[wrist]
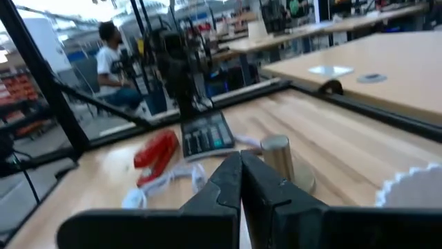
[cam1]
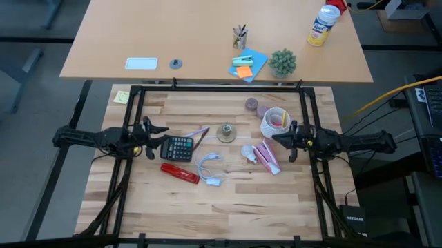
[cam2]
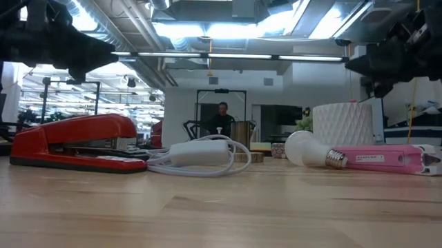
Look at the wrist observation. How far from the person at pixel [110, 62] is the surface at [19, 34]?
214.5 cm.
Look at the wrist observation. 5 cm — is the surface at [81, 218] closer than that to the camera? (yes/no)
Yes.
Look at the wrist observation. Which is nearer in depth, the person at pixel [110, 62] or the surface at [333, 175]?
The surface at [333, 175].
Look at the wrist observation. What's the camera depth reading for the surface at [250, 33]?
317.7 cm.
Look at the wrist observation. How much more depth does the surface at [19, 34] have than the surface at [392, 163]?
26.9 cm.
